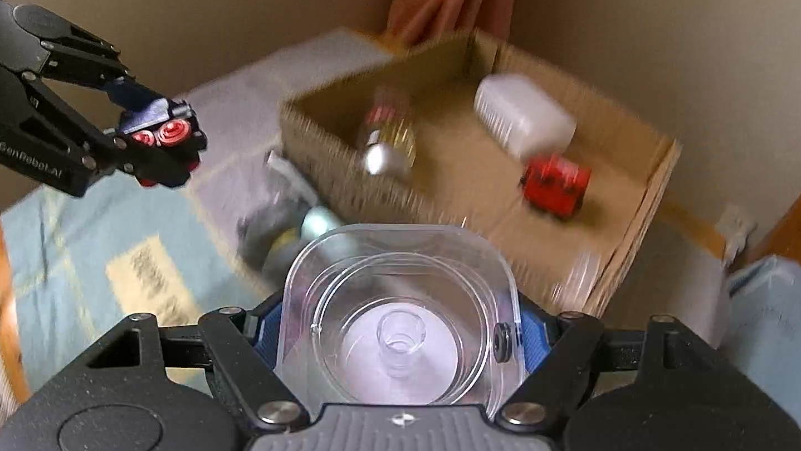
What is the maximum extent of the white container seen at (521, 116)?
Around 100 millimetres
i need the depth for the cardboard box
Around 340 millimetres
